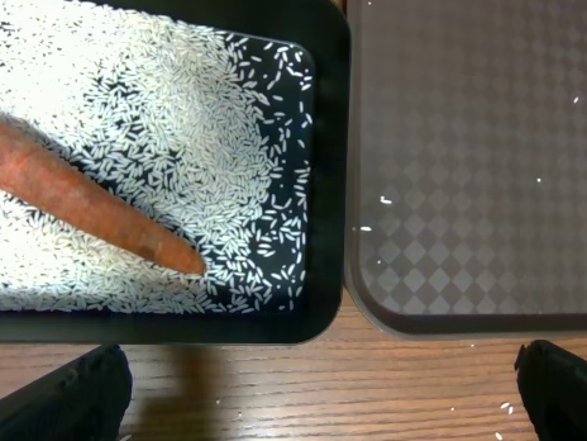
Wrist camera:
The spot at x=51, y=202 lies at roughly 7.8 inches from the camera.
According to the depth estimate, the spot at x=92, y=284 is 8.5 inches from the camera.
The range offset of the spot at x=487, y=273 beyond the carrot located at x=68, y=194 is 2.7 inches.
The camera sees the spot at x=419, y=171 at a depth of 10.4 inches.
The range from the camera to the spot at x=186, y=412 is 8.8 inches.
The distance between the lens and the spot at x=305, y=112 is 9.9 inches.
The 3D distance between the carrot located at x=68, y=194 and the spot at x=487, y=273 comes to 9.8 inches.
